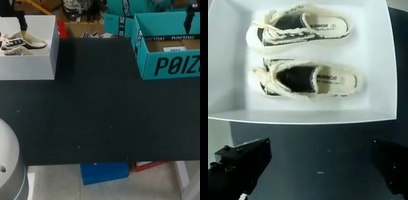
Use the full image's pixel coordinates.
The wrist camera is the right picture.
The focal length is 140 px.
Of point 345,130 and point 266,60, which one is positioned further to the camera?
point 345,130

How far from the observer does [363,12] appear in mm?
307

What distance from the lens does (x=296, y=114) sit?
0.29 meters

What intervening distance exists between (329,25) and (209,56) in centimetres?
29.1

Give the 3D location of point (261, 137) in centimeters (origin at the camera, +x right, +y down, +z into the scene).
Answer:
(-12.9, 10.3, 36.4)

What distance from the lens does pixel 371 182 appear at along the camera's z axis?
0.35 m

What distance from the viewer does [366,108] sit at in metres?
0.33

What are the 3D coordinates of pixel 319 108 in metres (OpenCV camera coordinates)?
(0.029, 0.021, 0.343)

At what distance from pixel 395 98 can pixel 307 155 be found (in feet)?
0.86

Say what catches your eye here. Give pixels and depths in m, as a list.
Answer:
- shoebox (386, 62): 0.219 m

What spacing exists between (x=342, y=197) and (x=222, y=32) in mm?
580

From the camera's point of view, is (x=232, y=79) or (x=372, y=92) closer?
(x=372, y=92)

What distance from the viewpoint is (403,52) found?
31.8cm

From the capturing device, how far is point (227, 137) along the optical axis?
385 millimetres

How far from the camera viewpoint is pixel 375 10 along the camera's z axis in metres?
0.23

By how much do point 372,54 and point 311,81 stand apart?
156 mm

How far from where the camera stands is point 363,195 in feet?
1.16

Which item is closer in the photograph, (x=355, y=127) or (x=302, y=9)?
(x=302, y=9)
